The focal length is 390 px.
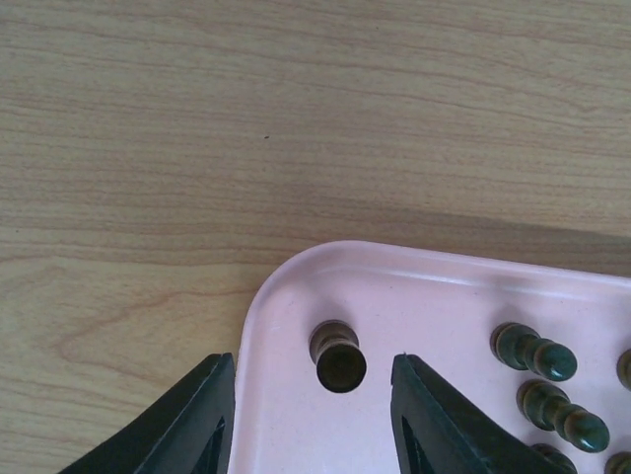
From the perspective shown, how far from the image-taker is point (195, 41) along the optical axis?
0.140 metres

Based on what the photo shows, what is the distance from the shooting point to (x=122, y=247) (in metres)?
0.135

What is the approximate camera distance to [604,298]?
13.4cm

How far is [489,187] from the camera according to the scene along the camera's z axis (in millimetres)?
140

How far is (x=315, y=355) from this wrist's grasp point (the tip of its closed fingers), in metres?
0.026

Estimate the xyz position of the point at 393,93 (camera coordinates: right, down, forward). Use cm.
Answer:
(3.0, -5.3, 14.1)

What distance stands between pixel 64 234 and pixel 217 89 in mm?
75

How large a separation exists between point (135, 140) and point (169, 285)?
0.175 ft

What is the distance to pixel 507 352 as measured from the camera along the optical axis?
12.5cm

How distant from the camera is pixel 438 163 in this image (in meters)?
0.140

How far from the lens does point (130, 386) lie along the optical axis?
133 millimetres

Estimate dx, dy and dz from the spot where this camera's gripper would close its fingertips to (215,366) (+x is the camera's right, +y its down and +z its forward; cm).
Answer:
(-2.1, -0.7, -1.2)

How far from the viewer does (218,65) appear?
140 mm

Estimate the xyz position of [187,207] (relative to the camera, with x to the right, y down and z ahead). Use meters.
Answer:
(-0.044, -0.011, 0.137)

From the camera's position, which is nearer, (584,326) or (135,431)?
(135,431)

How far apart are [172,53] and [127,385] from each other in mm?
119

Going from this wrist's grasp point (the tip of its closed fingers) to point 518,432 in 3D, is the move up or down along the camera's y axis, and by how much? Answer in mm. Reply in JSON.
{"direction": "down", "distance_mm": 32}

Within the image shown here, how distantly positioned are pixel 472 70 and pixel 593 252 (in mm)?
80

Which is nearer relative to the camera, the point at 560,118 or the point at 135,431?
the point at 135,431

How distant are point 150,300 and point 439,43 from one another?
14.0cm

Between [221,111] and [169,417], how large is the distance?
10.8 centimetres

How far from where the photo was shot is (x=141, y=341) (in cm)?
13.3

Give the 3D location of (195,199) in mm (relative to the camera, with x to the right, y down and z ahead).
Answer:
(-41, -14, 137)

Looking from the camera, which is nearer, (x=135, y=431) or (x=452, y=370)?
(x=135, y=431)

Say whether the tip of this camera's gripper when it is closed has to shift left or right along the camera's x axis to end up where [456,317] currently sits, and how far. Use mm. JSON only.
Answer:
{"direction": "right", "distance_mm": 50}
